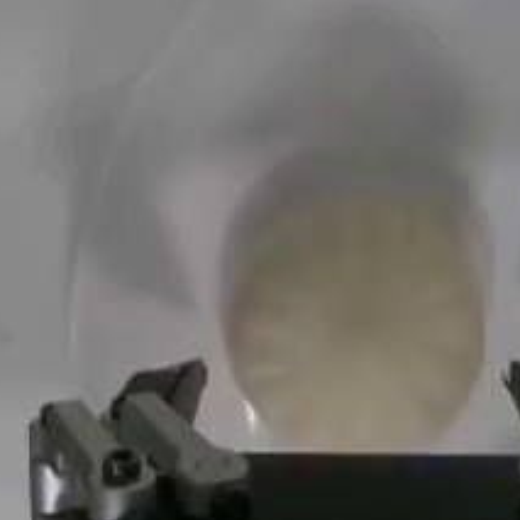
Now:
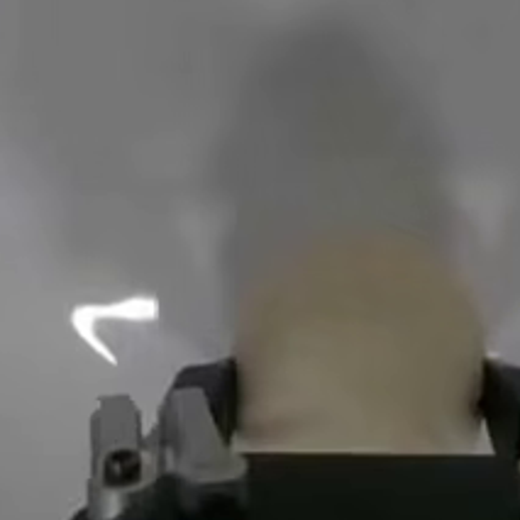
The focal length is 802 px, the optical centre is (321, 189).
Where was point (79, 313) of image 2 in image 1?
hidden
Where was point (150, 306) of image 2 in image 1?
hidden
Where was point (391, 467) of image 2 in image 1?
on the gripper
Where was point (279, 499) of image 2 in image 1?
on the gripper
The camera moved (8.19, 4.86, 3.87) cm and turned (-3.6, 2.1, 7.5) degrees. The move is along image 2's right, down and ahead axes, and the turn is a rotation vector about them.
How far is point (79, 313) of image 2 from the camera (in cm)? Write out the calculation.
Same point in image 1: hidden, so can't triangulate
Depth ≈ 23.5 cm
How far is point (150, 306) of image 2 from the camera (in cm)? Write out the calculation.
Same point in image 1: hidden, so can't triangulate
Depth ≈ 23.7 cm
